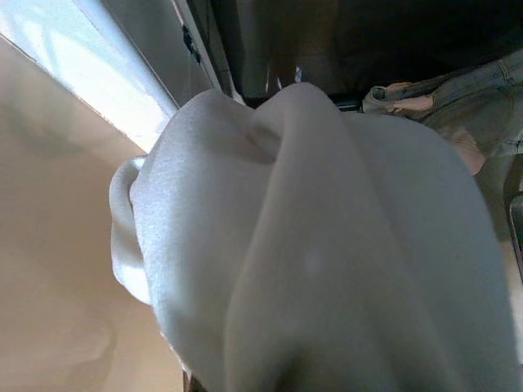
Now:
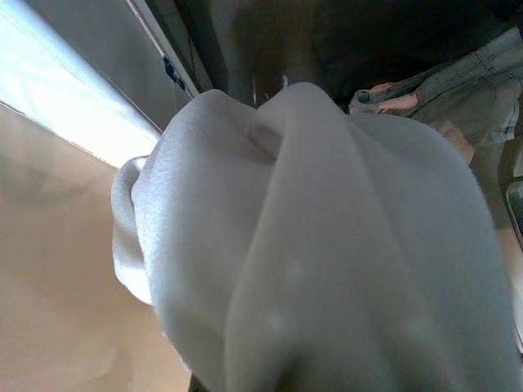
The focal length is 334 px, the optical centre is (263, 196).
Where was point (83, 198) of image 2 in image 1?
[87, 159]
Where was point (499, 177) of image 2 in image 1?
[505, 190]
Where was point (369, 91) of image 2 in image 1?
[385, 88]
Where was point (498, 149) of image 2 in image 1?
[507, 161]
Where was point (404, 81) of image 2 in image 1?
[422, 82]
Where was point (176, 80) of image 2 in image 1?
[193, 52]
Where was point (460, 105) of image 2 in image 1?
[475, 113]
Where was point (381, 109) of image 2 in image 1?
[395, 108]
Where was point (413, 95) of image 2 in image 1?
[429, 98]
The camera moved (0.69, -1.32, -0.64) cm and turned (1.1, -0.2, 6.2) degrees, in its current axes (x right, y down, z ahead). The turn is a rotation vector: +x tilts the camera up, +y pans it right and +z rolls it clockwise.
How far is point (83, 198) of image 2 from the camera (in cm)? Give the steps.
Same point in image 1: (87, 159)
Lens distortion: small
Corrected for the turn = (87, 159) rotated by (-1.1, 0.2, -6.2) degrees = (86, 185)
Parallax in y = 185 - 198 = -13 px
Pixels from centre = 185 - 196 = -11 px
Depth = (focal length * move down - pixels from centre * move ahead) / parallax = (334 * (-1.32) - (-11) * (-0.64)) / (-13) = (-440.88 - 7.04) / (-13) = -447.92 / (-13) = 34.5 cm
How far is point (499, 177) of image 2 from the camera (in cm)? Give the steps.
Same point in image 1: (505, 190)
Lens distortion: small
Corrected for the turn = (505, 190) rotated by (-1.1, 0.2, -6.2) degrees = (505, 170)
Parallax in y = 170 - 177 = -7 px, too small to triangulate
Depth ≈ 62.3 cm
